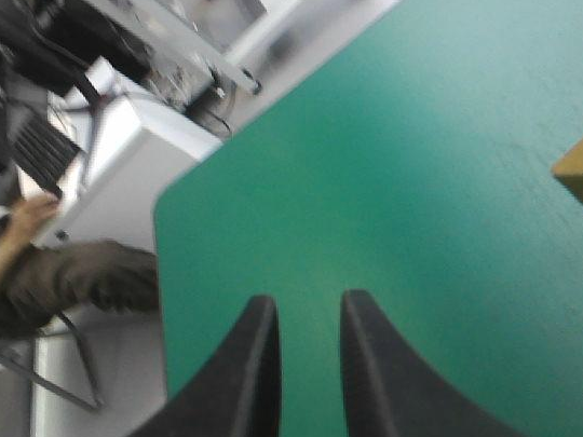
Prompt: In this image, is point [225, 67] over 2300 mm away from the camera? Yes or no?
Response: no

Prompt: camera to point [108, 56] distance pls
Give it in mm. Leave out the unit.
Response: 1992

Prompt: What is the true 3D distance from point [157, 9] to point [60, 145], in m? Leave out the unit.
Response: 0.564

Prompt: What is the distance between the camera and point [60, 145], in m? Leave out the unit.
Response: 1.306

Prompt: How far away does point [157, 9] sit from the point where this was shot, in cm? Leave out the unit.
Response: 160.1

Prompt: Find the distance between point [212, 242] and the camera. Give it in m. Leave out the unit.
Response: 0.592

